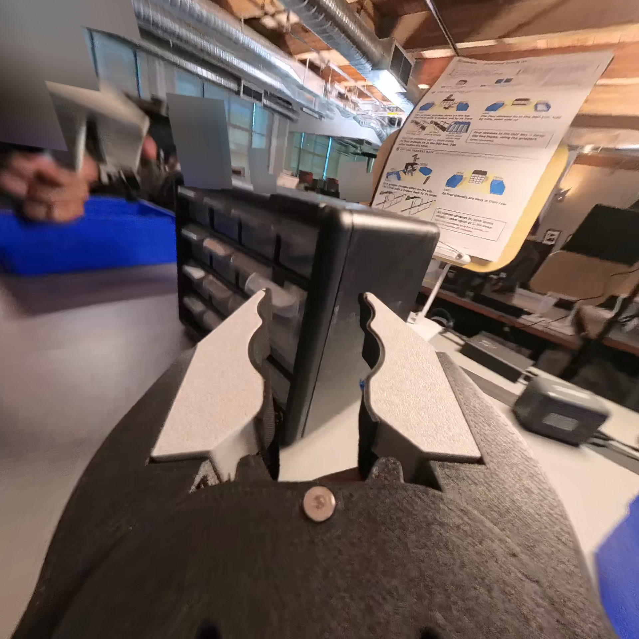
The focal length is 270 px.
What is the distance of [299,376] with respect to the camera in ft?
0.711

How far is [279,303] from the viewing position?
232mm

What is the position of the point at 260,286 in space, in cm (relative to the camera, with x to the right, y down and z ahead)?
(-5.4, -3.0, 24.4)

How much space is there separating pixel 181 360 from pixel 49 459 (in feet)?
0.723

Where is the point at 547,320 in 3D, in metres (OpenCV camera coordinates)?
(1.252, 0.008, 1.471)

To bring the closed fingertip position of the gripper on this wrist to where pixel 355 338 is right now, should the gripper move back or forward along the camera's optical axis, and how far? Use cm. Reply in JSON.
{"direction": "forward", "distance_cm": 8.6}

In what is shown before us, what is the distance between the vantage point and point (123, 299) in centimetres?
43.5

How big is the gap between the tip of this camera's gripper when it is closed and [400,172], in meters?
0.538

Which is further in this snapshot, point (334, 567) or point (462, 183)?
point (462, 183)

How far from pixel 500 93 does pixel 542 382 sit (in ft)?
1.762

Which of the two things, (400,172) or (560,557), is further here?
(400,172)

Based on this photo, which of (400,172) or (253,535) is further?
(400,172)

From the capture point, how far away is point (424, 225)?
0.808ft

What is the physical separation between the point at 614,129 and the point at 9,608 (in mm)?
7464

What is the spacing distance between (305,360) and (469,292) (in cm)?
172.6

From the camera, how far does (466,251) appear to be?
0.498 metres

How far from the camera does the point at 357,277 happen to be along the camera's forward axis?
196 mm

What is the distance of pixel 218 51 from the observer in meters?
4.576

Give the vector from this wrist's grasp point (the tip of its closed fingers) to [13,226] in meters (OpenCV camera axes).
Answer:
(-0.459, -0.126, 0.251)

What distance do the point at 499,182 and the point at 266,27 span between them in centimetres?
673.6

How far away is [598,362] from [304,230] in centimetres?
186.5

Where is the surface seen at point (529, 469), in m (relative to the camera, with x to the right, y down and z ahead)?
(0.048, 0.034, 0.061)

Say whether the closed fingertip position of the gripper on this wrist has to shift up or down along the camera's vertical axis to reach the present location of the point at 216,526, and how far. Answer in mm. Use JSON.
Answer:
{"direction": "down", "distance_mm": 51}

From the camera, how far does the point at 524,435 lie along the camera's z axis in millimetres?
339

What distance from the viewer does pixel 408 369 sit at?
0.284ft

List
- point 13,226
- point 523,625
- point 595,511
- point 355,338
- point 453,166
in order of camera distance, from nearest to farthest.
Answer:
point 523,625 < point 355,338 < point 595,511 < point 13,226 < point 453,166

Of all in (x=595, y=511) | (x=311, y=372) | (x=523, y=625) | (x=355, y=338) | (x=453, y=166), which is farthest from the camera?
(x=453, y=166)
